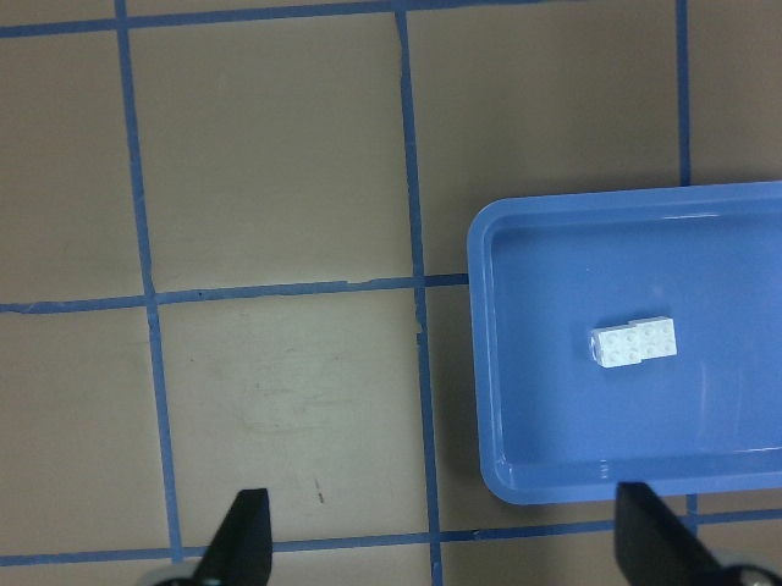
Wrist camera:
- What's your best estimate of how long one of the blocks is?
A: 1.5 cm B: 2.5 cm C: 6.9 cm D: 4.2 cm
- C
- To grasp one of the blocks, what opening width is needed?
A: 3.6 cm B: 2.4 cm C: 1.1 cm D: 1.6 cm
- A
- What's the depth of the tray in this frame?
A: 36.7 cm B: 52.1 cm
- B
